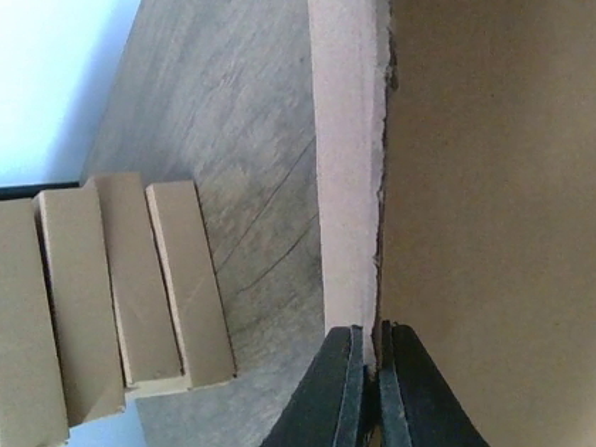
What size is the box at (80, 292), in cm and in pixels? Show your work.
Real span ≈ 13.0 cm
Edges: (64, 189), (100, 417)
Span in the image = √((100 − 64)² + (417 − 189)²) = 231 px
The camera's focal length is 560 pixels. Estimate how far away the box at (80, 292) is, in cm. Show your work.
Distance = focal length × real span / span in the image = 560 × 13.0 / 231 = 31.5 cm
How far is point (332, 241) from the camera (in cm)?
10.3
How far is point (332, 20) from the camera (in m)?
0.096
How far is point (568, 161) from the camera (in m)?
0.154
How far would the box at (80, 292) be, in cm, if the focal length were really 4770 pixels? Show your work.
Distance = focal length × real span / span in the image = 4770 × 13.0 / 231 = 268.4 cm
